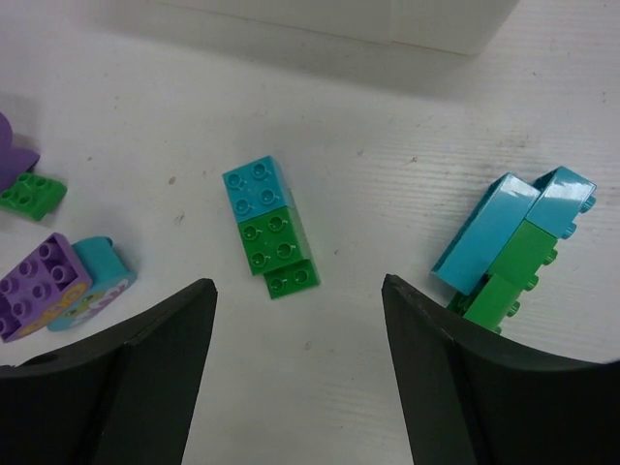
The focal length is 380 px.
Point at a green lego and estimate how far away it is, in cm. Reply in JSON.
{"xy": [33, 196], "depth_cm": 26.5}
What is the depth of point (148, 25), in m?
0.27
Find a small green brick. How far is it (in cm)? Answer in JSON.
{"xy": [272, 236], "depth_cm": 21.7}
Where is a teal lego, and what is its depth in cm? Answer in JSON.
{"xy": [509, 199], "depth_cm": 19.1}
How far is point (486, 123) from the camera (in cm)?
22.5
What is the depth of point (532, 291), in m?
0.21
